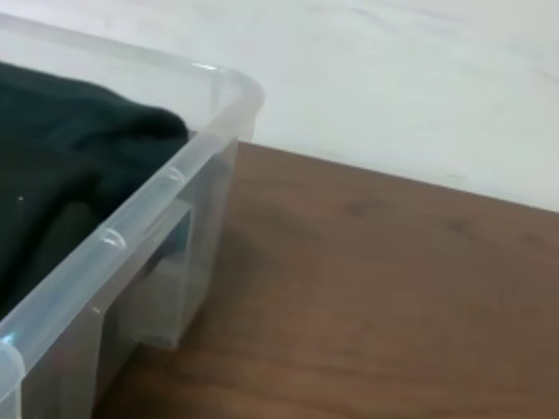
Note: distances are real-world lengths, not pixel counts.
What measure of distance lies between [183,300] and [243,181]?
0.728ft

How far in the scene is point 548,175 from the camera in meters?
0.59

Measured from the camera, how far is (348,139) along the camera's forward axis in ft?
2.01

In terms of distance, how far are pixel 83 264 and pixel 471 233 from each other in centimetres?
40.5

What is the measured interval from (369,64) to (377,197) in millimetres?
122

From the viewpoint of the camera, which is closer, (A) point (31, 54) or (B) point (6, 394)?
(B) point (6, 394)

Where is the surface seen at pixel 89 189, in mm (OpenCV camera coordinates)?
(-65, -6, 237)

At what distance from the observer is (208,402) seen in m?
0.33

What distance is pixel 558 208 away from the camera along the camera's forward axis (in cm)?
60.0

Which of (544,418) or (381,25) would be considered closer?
(544,418)

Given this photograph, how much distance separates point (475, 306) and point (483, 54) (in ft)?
0.81

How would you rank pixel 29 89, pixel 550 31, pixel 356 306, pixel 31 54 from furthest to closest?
pixel 550 31 → pixel 356 306 → pixel 31 54 → pixel 29 89

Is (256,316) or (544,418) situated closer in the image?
(544,418)

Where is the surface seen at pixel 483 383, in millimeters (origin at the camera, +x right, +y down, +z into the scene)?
(125, 107, 363)

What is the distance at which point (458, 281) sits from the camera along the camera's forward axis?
459mm

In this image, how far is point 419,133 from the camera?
595mm

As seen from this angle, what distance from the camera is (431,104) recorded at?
0.58m

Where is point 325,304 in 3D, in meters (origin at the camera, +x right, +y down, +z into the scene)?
(0.031, 0.064, 0.415)

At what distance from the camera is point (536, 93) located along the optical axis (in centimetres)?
55.8

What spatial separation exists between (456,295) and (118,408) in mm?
244

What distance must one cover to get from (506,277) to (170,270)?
0.28 metres

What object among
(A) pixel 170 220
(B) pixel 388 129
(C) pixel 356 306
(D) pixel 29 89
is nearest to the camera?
(A) pixel 170 220

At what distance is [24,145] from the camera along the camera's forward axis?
0.25 m
